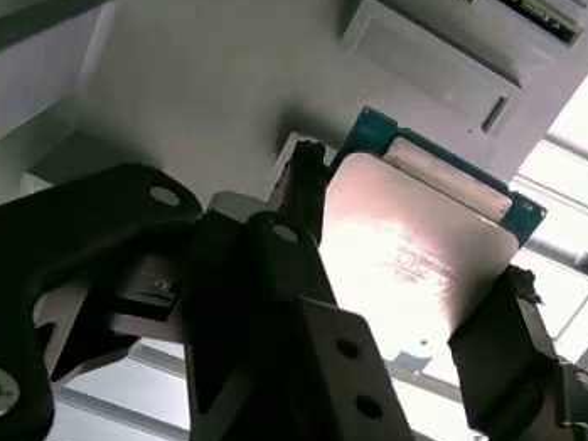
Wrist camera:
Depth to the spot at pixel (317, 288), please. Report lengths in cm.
9.9 cm.

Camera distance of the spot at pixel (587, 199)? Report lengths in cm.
23.8 cm.

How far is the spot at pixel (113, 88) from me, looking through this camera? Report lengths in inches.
9.3 in.

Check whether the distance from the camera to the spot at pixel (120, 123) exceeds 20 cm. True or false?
True.

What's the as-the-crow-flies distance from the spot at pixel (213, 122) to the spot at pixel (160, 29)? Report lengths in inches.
1.3 in.

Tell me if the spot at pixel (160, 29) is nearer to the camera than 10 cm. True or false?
False.

